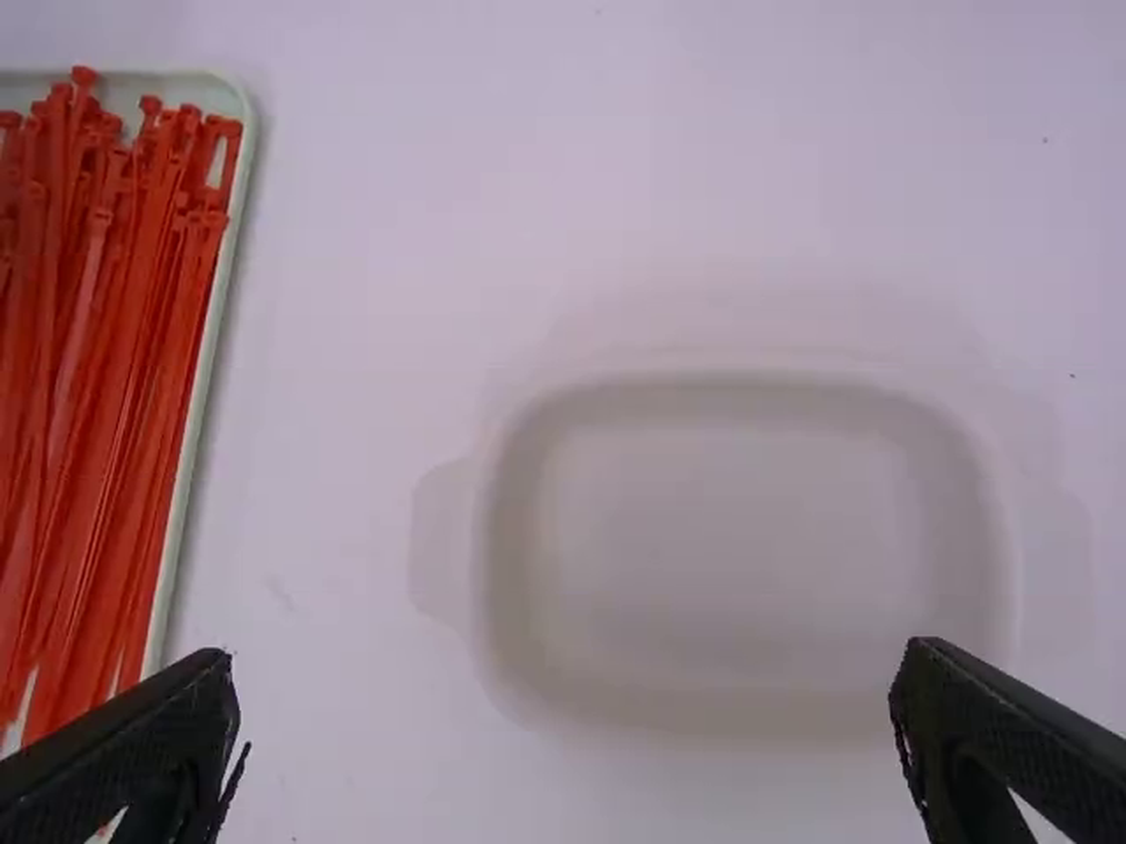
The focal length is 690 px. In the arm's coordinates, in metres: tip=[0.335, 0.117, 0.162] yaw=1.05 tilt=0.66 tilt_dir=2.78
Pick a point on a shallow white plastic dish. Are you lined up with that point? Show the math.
Shallow white plastic dish: at (217, 95)
Going straight down, the gripper lands at: (629, 604)
Error right in the picture: about -0.202 m
Error up in the picture: about 0.253 m
Picture right, in the arm's axes = (cos(yaw), sin(yaw)) = (cos(1.05), sin(1.05)) = (0.498, 0.867)
Picture up, in the arm's axes = (-sin(yaw), cos(yaw)) = (-0.867, 0.498)
Move = error right * picture right + error up * picture up = -0.202 * (0.498, 0.867) + 0.253 * (-0.867, 0.498) = (-0.320, -0.049) m
Target = tip + move = (0.335, 0.117) + (-0.320, -0.049) = (0.015, 0.068) m
Distance to move = sqrt((-0.320)^2 + (-0.049)^2) = 0.324 m
Lined up (within 0.02 m)? 0.324 >= 0.02, so no
